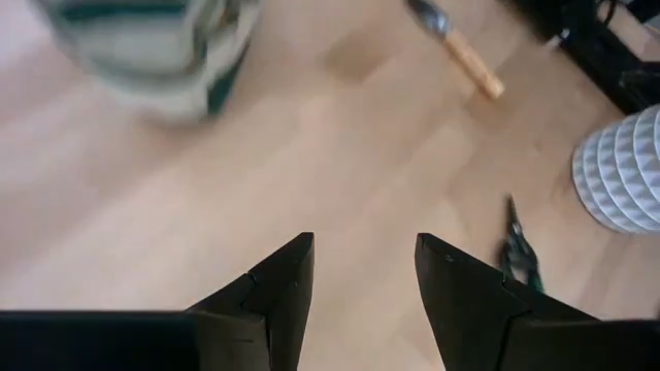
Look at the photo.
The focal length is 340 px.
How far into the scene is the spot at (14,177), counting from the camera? Approximately 240 mm
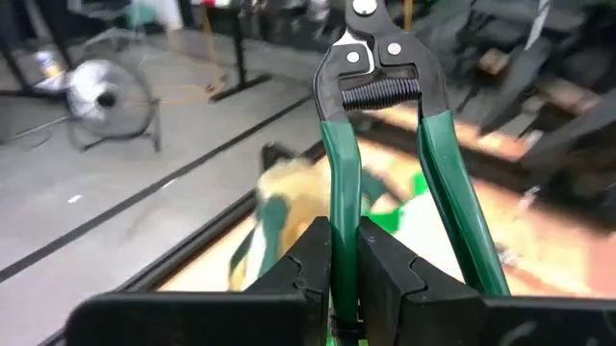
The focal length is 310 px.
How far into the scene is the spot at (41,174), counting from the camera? Approximately 1877 mm
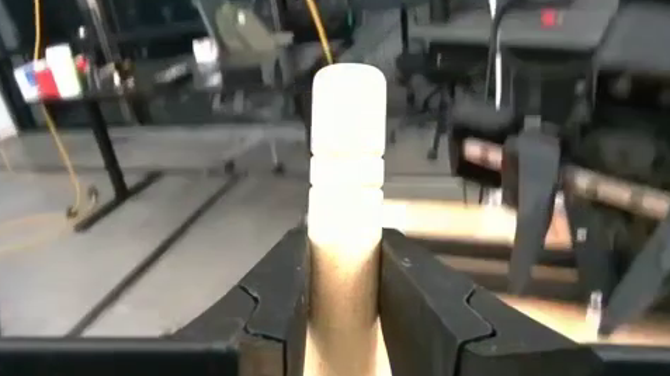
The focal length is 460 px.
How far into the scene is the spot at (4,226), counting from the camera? Approximately 2613 mm
